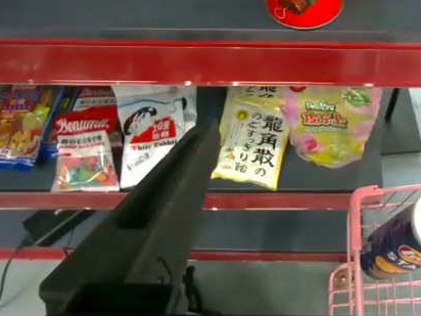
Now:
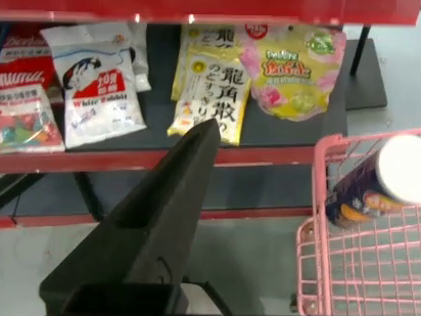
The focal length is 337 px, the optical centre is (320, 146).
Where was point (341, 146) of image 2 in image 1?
[377, 196]
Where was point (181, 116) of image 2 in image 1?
[224, 160]
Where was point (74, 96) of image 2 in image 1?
[131, 141]
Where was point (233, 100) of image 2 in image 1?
[272, 147]
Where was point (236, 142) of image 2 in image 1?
[274, 187]
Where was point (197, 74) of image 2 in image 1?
[241, 121]
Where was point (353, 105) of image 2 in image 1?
[387, 150]
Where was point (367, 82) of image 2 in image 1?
[402, 127]
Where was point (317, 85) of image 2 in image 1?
[353, 134]
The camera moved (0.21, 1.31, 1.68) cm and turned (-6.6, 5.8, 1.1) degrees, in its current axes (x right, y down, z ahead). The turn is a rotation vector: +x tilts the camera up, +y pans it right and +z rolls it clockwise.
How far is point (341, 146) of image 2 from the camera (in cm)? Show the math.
Match in image 1: (377, 196)
Lens distortion: small
Without the rotation = (377, 196) rotated by (6.6, -5.8, -1.1) degrees = (343, 156)
Shift in y = 156 - 146 = 10 px
Pixels from centre = 156 - 146 = 10 px
Depth = (focal length · move down - pixels from centre · move ahead) / shift = (337 · 1.31 - 10 · 1.68) / 10 = (441.47 - 16.8) / 10 = 424.67 / 10 = 42.5 cm
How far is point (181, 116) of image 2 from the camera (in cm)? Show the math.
Match in image 1: (224, 160)
Lens distortion: small
Without the rotation = (224, 160) rotated by (6.6, -5.8, -1.1) degrees = (186, 123)
Shift in y = 123 - 116 = 7 px, too small to triangulate
Estimated depth ≈ 61.0 cm
